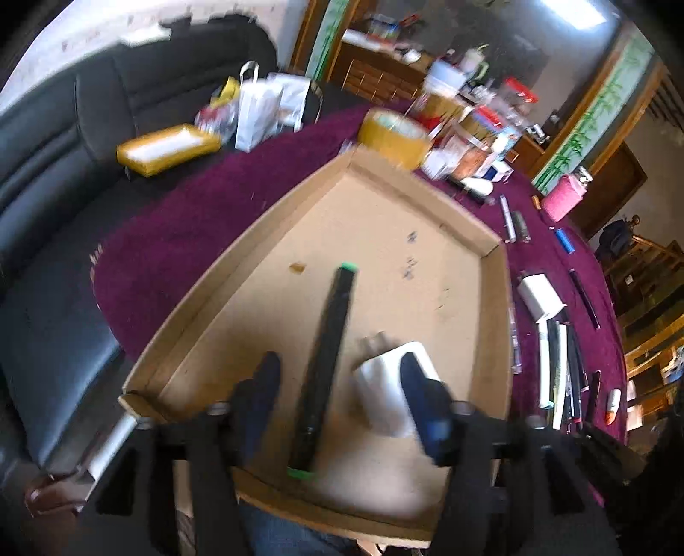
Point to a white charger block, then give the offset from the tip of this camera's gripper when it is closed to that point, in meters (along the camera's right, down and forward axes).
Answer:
(386, 385), offset (0.026, 0.019, 0.007)

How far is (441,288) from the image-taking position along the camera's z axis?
0.766 ft

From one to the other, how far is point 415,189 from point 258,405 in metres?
0.26

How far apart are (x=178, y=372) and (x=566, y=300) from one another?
546 mm

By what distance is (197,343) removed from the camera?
14.1cm

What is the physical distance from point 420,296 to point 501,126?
33.5cm

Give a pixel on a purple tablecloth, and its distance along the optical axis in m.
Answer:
(171, 231), 0.180 m

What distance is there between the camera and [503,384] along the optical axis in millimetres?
158

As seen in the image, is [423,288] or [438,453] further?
[423,288]

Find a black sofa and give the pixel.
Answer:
(51,141)

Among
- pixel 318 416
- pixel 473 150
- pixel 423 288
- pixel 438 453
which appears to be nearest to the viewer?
pixel 438 453

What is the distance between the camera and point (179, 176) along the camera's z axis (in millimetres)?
623

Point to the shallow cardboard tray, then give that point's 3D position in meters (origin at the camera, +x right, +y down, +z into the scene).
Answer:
[239,256], at (-0.063, -0.019, 0.154)

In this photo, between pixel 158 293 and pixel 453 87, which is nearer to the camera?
pixel 158 293

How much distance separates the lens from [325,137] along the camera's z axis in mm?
317

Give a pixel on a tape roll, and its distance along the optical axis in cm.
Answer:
(393, 132), 30.2 cm

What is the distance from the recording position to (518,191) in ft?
1.70

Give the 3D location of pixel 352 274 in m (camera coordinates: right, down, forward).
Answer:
(0.009, -0.010, 0.190)

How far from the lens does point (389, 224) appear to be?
25.8 cm

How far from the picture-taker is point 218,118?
71.5 cm

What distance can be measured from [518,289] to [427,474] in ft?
0.85

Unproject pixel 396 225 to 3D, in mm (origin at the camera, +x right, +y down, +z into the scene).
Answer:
(58, -64, 261)
